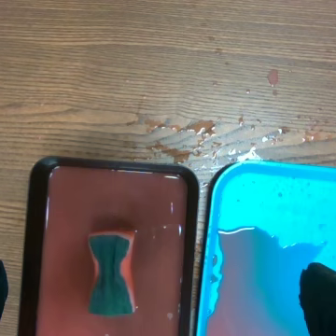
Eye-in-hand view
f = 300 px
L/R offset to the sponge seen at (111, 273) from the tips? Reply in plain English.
The lateral shift required before the jaws line up with the sponge seen at (111, 273) is 1.9 in to the left.

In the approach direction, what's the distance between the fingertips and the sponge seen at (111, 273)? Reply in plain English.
The sponge seen at (111, 273) lies ahead of the gripper tips, along the gripper axis, by 7.2 in.

